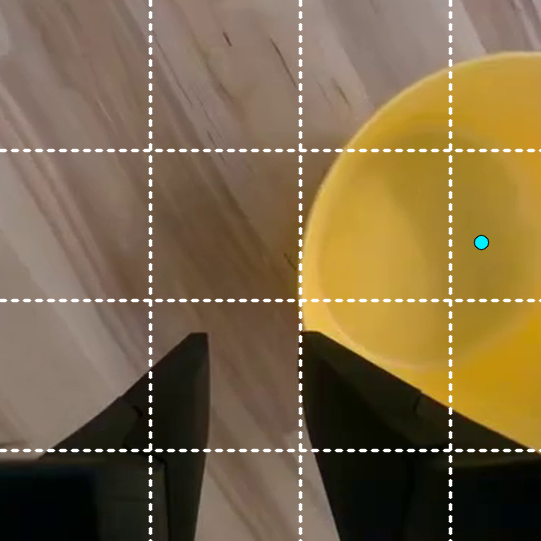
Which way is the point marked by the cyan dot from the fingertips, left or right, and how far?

93 mm right

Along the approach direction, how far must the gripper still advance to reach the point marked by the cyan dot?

88 mm

